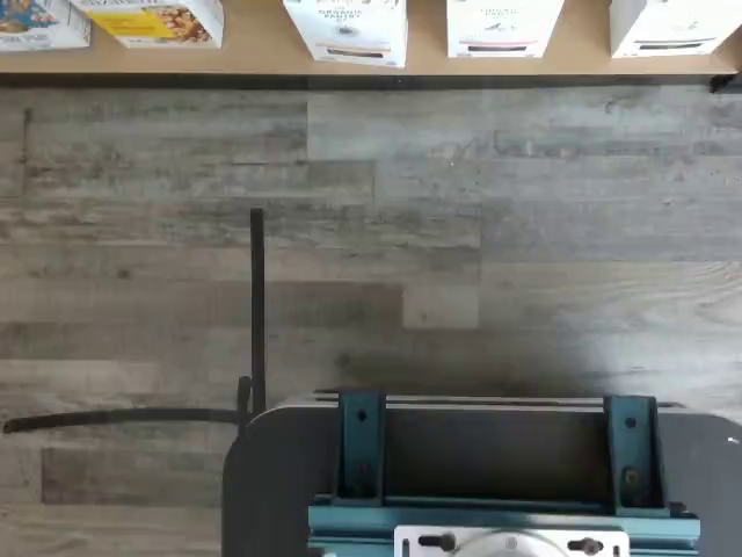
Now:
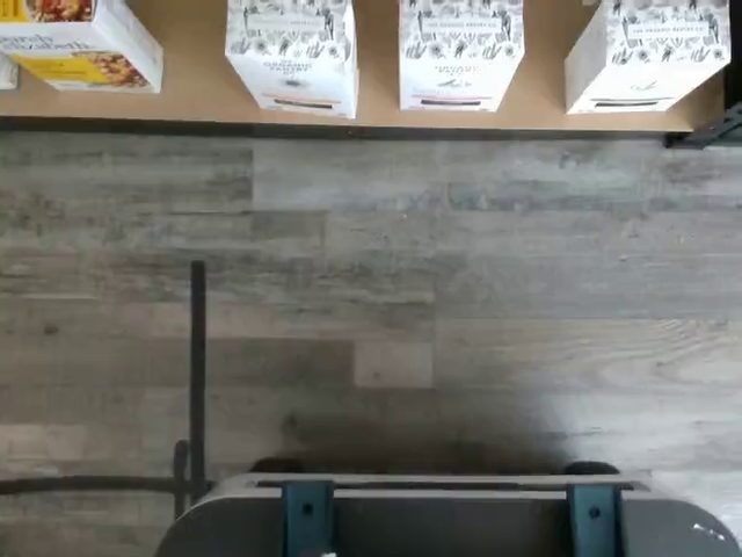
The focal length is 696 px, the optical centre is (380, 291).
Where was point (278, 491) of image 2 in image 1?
[335, 403]
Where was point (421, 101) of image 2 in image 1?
[468, 48]
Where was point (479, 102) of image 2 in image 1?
[525, 47]
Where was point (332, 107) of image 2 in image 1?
[381, 55]
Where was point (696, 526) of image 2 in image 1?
[730, 439]
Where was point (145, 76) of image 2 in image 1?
[208, 29]
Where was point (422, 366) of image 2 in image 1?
[469, 307]
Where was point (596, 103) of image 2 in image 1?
[640, 46]
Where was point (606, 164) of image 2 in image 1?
[652, 109]
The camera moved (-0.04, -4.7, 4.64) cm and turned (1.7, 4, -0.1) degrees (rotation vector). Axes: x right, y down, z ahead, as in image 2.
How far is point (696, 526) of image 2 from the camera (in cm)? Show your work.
In image 1: (730, 439)
Lens distortion: small
With the camera's turn undone = (730, 439) rotated by (-1.7, -4, 0.1) degrees = (673, 456)
Disparity in y = 456 − 526 = -70 px
Pixels from centre = 456 − 291 = 165 px
Depth = (focal length × move down − pixels from centre × move ahead) / disparity = (696 × (-4.7) − 165 × 4.64) / (-70) = (-3271.2 − 765.6) / (-70) = -4036.8 / (-70) = 57.7 cm
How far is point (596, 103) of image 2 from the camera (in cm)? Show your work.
In image 1: (640, 46)
Lens distortion: small
With the camera's turn undone = (640, 46) rotated by (-1.7, -4, 0.1) degrees = (584, 75)
Disparity in y = 75 − 103 = -28 px
Pixels from centre = 75 − 291 = -216 px
Depth = (focal length × move down − pixels from centre × move ahead) / disparity = (696 × (-4.7) − (-216) × 4.64) / (-28) = (-3271.2 − (-1002.24)) / (-28) = -2268.96 / (-28) = 81.0 cm
